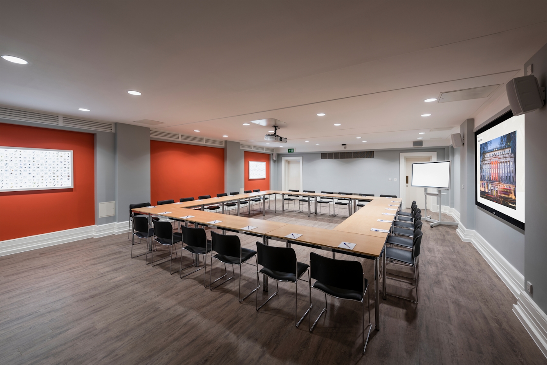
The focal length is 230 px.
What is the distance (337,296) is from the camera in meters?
2.11

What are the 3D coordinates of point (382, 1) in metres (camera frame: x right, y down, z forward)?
(0.74, -1.22, 1.55)

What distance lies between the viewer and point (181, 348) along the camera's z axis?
2049 millimetres

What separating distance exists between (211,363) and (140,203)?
5.04 meters

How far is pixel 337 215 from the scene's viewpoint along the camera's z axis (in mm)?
8148

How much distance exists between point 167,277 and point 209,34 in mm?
3235

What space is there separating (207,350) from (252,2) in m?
2.78

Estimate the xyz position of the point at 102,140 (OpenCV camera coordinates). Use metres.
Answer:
(-4.09, -1.00, 5.48)

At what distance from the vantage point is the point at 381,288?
3094 millimetres

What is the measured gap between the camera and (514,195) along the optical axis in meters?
3.01

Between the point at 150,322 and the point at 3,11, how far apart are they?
287 centimetres

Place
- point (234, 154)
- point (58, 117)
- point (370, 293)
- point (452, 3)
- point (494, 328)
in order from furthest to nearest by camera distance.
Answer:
1. point (234, 154)
2. point (58, 117)
3. point (370, 293)
4. point (494, 328)
5. point (452, 3)

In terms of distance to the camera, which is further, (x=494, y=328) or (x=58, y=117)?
(x=58, y=117)

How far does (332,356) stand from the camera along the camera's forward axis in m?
1.95

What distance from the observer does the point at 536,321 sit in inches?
84.5

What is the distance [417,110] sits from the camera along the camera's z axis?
4.30 meters

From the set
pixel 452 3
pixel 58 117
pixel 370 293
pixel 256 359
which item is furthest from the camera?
pixel 58 117

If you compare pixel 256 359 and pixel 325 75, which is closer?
pixel 256 359

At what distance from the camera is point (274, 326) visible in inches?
92.4

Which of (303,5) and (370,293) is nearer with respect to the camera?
(303,5)

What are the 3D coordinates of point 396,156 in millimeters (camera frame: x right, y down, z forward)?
(5065, -1079, 9461)

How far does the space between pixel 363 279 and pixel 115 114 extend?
5.38 m

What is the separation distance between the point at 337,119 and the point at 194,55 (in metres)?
3.56
